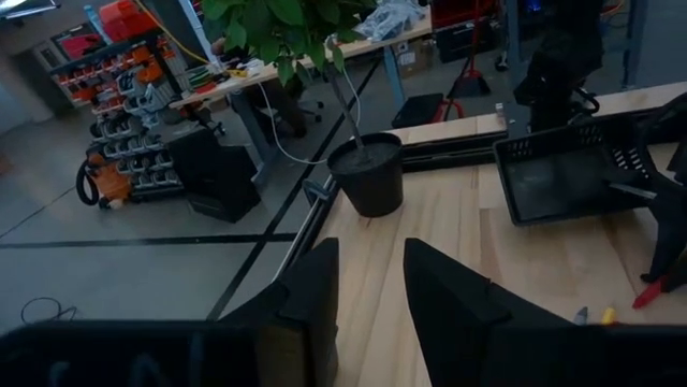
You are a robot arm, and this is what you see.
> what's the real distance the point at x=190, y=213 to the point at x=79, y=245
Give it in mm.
1053 mm
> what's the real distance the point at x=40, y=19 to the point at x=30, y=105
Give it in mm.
1144 mm
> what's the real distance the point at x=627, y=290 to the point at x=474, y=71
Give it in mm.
3072 mm
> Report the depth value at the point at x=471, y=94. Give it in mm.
2758 mm
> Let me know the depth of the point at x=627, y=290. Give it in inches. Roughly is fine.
13 in
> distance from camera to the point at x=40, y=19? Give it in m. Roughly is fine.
4.15 m
